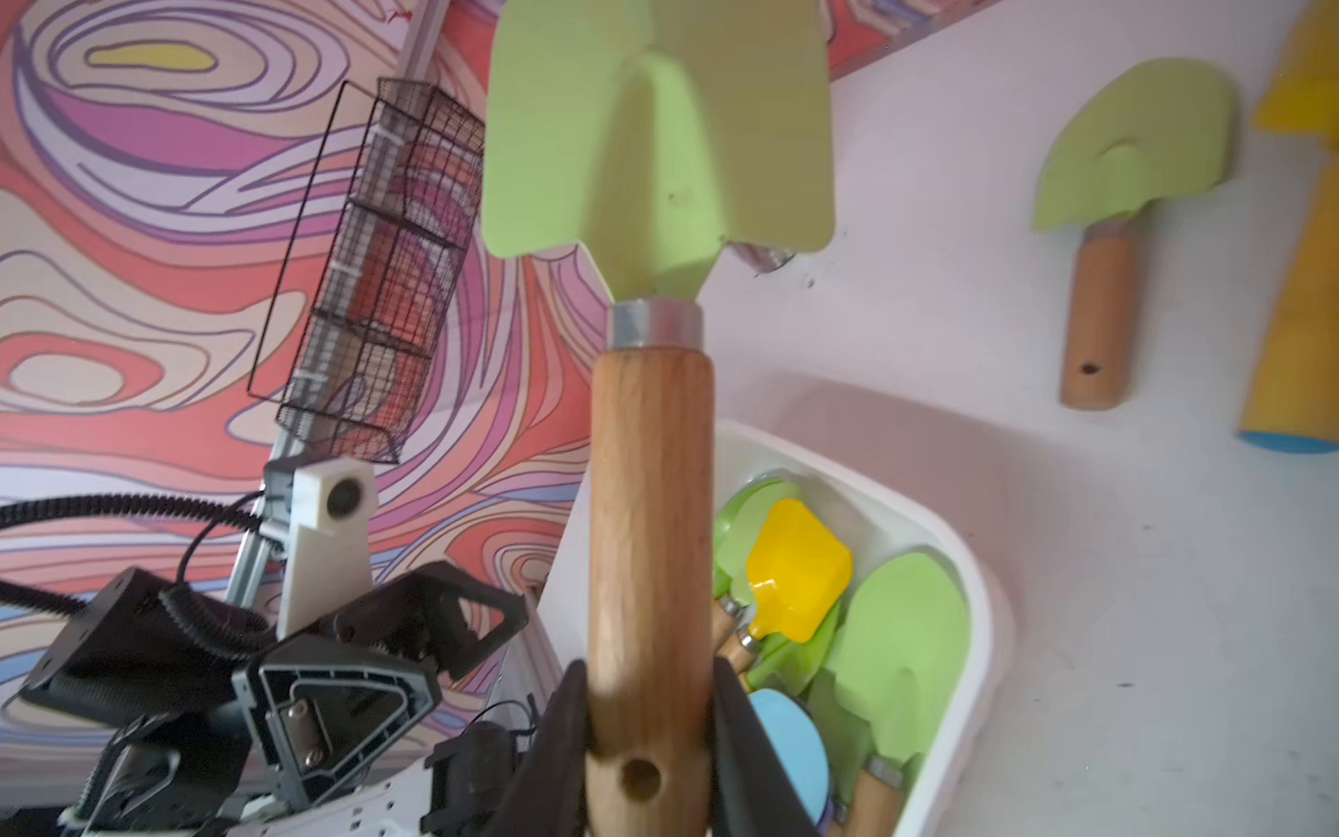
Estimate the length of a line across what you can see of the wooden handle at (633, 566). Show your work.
Real size ≈ 2.1 cm
Edges: (590, 566), (711, 568)
Apparent size = √((711 - 590)² + (568 - 566)²) = 121 px
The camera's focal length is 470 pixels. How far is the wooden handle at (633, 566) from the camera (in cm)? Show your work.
Depth = focal length × real size / apparent size = 470 × 2.1 / 121 = 8.2 cm
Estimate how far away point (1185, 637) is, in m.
0.193
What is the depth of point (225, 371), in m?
0.546
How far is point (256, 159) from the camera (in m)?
0.520
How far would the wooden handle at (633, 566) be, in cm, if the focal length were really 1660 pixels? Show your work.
Depth = focal length × real size / apparent size = 1660 × 2.1 / 121 = 28.8 cm
